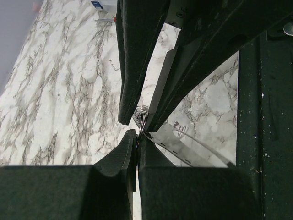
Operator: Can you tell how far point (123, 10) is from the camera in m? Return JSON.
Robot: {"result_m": 0.070}
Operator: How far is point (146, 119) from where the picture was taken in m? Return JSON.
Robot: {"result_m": 0.131}
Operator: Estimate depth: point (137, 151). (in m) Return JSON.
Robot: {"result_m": 0.125}
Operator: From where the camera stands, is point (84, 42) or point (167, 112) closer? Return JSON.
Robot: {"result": "point (167, 112)"}
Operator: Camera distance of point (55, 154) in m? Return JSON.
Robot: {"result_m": 0.393}
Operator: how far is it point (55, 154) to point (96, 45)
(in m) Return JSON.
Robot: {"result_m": 0.285}
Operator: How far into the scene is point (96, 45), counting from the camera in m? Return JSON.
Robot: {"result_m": 0.467}
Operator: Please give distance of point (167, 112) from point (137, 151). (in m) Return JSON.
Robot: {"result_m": 0.037}
